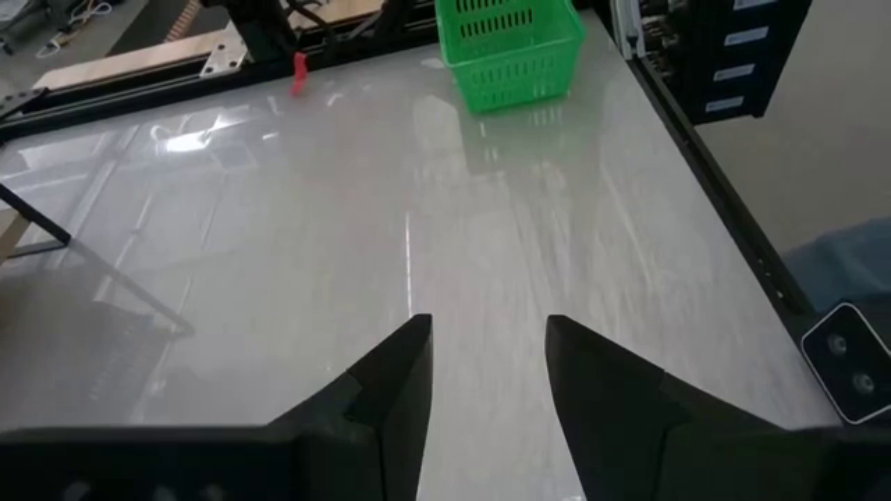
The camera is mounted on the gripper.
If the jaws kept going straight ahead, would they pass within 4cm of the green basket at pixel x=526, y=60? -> no
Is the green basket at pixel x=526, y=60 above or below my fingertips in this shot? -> above
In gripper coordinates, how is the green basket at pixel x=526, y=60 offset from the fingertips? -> right 4.9cm, then up 7.8cm, then forward 28.4cm
